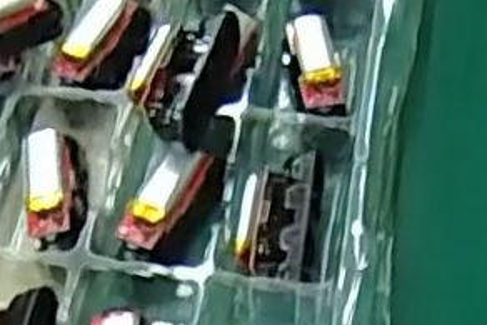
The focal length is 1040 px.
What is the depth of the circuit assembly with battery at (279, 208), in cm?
37.3
